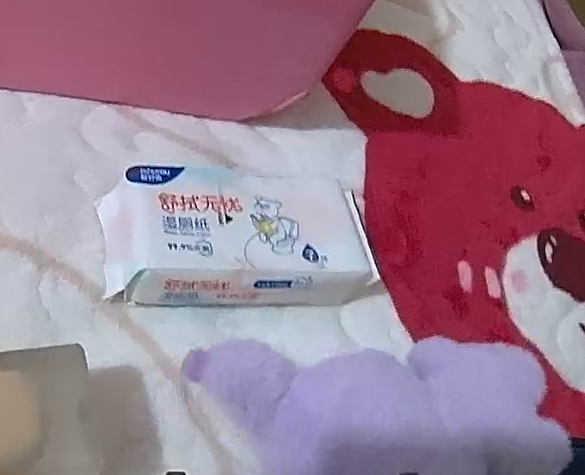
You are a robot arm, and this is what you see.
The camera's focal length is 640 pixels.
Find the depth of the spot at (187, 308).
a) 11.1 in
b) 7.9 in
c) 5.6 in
b)
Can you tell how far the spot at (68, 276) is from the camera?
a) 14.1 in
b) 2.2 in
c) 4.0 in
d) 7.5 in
d)
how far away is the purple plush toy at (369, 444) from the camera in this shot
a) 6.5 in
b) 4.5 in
a)
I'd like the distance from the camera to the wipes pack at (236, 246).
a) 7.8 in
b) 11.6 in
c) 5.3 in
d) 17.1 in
a)
